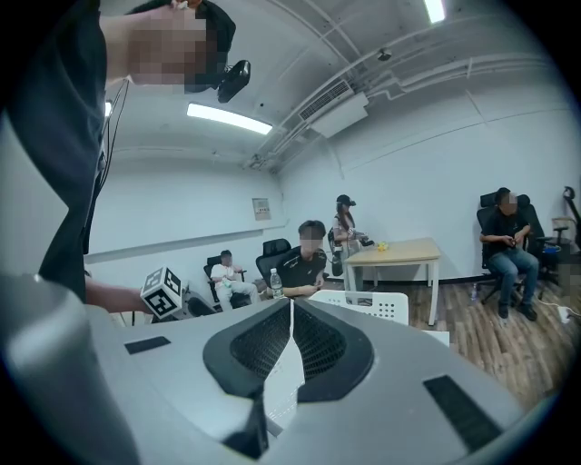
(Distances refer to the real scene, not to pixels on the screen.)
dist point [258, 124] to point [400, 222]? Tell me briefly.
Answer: Just about 8.5 feet.
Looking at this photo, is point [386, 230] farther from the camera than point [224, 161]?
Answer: no
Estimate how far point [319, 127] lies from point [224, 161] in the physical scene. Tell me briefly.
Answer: About 7.0 feet, straight-line.
